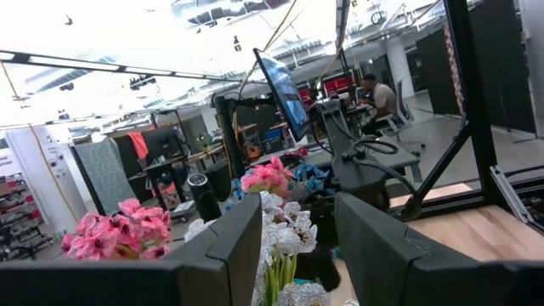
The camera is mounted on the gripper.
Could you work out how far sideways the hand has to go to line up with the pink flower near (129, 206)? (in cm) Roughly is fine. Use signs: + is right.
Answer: -21
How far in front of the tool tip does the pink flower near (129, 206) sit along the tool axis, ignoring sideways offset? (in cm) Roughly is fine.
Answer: 22
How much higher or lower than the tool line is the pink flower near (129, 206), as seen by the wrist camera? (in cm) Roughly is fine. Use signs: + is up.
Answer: -13
